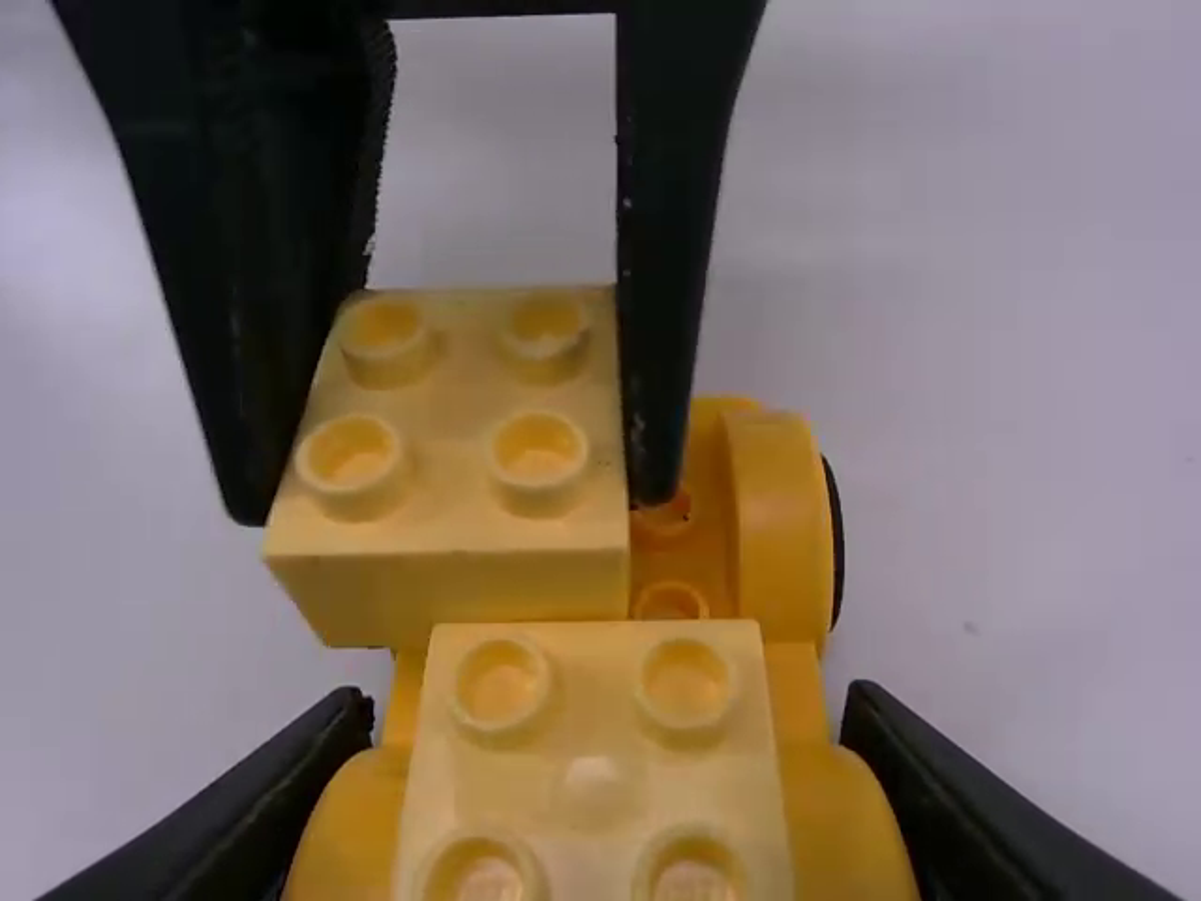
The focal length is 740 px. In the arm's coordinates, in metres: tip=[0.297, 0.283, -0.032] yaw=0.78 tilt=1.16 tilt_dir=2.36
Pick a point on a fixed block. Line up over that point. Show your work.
Fixed block: pixel (590, 751)
Spot straight below the gripper: (608, 729)
Error right in the picture ≈ -0.001 m
Error up in the picture ≈ -0.013 m
Picture right, in the arm's axes = (cos(yaw), sin(yaw)) = (cos(0.78), sin(0.78)) = (0.711, 0.703)
Picture up, in the arm's axes = (-sin(yaw), cos(yaw)) = (-0.703, 0.711)
Move = error right · picture right + error up · picture up = -0.001 · (0.711, 0.703) + (-0.013) · (-0.703, 0.711) = (0.008, -0.010) m
New position = tip + move = (0.297, 0.283) + (0.008, -0.010) = (0.305, 0.273) m
Distance to move = √(0.008² + (-0.010)²) = 0.013 m
Lined up before the move (within 0.02 m)? 0.013 < 0.02, so yes
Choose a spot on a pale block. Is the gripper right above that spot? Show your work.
Pale block: pixel (443, 502)
Spot straight below the gripper: (608, 729)
Error right in the picture ≈ -0.014 m
Error up in the picture ≈ 0.006 m
Picture right, in the arm's axes = (cos(yaw), sin(yaw)) = (cos(0.78), sin(0.78)) = (0.711, 0.703)
Picture up, in the arm's axes = (-sin(yaw), cos(yaw)) = (-0.703, 0.711)
Move = error right · picture right + error up · picture up = -0.014 · (0.711, 0.703) + 0.006 · (-0.703, 0.711) = (-0.014, -0.006) m
New position = tip + move = (0.297, 0.283) + (-0.014, -0.006) = (0.283, 0.277) m
Distance to move = √((-0.014)² + (-0.006)²) = 0.015 m
Lined up (within 0.02 m)? 0.015 < 0.02, so yes
